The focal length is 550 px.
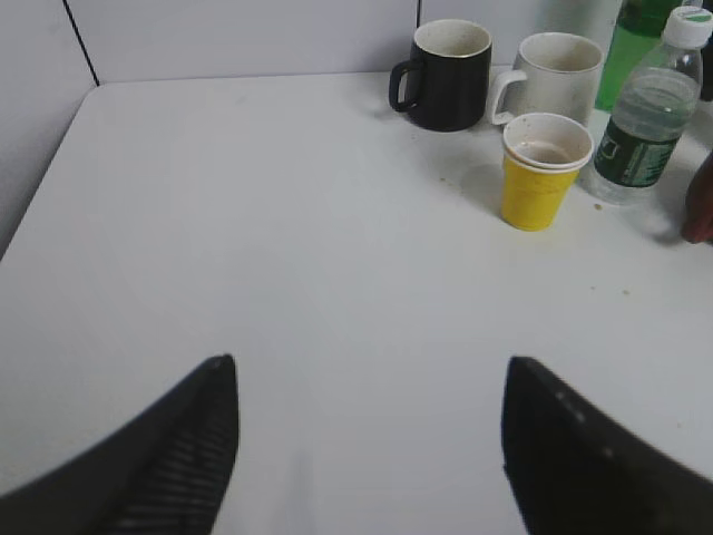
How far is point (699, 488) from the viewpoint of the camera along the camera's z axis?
0.07 meters

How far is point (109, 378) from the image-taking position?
0.39 m

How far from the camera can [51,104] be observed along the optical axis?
597 mm

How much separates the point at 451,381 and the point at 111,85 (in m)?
0.54

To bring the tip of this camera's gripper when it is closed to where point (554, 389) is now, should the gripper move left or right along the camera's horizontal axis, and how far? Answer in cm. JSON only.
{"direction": "right", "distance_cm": 3.3}

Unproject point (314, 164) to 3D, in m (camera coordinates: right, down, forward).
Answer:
(-0.043, -0.087, 0.561)

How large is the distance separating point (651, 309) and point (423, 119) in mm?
293

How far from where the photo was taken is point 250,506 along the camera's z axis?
332 mm

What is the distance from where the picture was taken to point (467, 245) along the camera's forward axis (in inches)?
18.92

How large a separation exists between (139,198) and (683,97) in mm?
478

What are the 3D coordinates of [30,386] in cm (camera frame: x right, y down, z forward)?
(-22.9, 9.6, 38.8)

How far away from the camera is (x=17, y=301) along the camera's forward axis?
439 millimetres

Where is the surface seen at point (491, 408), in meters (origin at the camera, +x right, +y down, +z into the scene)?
(0.092, 0.108, 0.374)

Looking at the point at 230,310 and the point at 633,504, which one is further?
the point at 230,310

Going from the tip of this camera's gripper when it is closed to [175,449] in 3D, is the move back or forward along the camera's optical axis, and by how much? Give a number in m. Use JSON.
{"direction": "back", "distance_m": 0.034}

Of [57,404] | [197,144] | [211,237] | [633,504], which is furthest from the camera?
[197,144]

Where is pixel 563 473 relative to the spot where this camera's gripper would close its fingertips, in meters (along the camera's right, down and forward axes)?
(0.030, 0.001, -0.031)

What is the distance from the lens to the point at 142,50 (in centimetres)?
64.8

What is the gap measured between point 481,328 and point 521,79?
0.866 feet

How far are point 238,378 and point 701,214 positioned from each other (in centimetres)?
38.8

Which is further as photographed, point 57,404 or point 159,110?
point 159,110

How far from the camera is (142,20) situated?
0.62 m

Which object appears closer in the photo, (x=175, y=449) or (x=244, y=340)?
(x=175, y=449)

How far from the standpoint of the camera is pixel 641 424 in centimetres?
36.6

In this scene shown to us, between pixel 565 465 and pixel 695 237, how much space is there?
44.8 centimetres

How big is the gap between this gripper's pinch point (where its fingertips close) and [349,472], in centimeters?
24.9

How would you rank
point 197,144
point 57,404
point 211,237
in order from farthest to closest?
point 197,144
point 211,237
point 57,404
